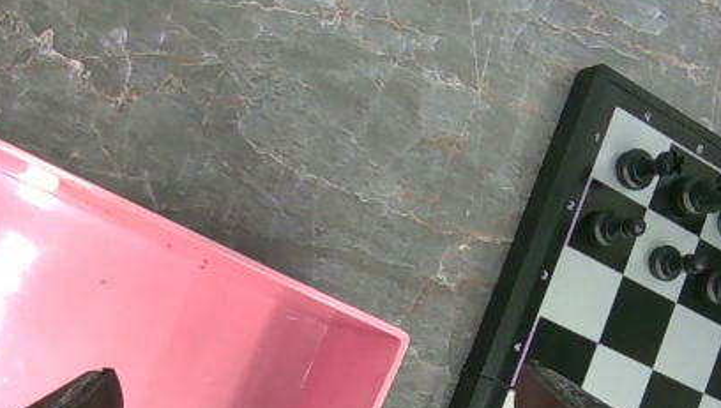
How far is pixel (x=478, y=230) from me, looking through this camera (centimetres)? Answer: Maybe 32.8 centimetres.
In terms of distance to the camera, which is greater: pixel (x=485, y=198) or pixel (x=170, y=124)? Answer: pixel (x=485, y=198)
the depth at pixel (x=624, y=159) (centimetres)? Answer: It's about 33.6 centimetres away.
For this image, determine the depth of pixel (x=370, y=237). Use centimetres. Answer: 30.9 centimetres, roughly.
